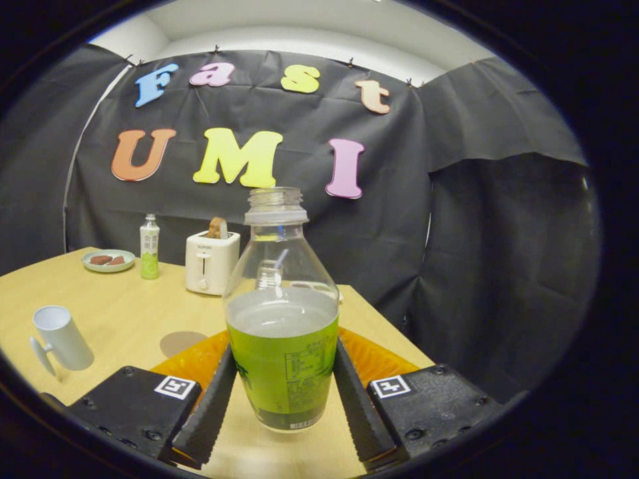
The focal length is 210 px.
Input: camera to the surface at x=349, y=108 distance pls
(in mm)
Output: Close to 847 mm.
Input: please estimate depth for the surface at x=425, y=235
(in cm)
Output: Depth: 91.4 cm.
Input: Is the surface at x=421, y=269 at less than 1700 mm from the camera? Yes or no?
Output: yes
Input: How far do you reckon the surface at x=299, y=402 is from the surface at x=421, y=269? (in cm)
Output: About 96.7 cm apart.
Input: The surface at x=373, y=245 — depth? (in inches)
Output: It's roughly 35.9 in from the lens.
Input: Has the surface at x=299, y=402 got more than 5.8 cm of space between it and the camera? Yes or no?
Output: yes
